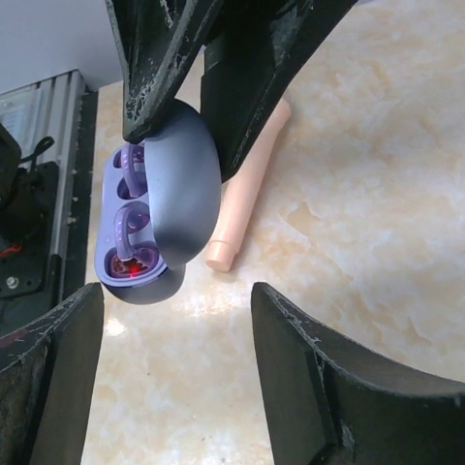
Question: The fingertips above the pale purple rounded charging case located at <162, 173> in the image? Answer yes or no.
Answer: No.

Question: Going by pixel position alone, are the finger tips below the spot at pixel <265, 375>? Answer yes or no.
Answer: No.

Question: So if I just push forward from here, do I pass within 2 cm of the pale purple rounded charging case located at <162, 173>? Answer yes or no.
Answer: No.

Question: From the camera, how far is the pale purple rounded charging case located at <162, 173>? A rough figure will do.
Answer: 12 cm.

